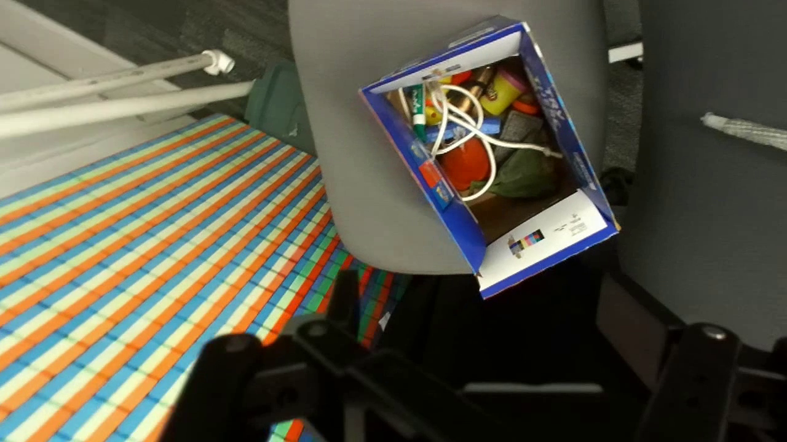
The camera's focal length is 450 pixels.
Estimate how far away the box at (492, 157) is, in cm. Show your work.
True size ≈ 26.2 cm
Opposite edges: (439, 51), (547, 267)
Size in the image = √((547 − 439)² + (267 − 51)²) = 241 px
Depth = focal length × true size ÷ size in the image = 450 × 26.2 ÷ 241 = 48.9 cm
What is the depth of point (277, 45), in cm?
118.1
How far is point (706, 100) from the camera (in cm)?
41.1
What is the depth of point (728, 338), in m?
0.11
